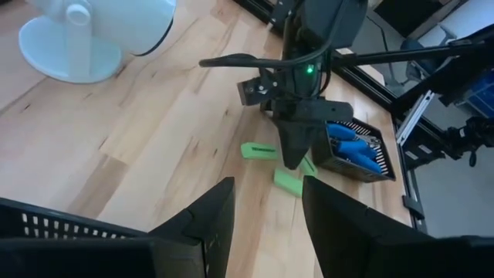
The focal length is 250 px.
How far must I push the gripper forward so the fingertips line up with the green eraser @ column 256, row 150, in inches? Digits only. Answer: 10.0
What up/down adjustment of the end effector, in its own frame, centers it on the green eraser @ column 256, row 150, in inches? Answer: down 3.4
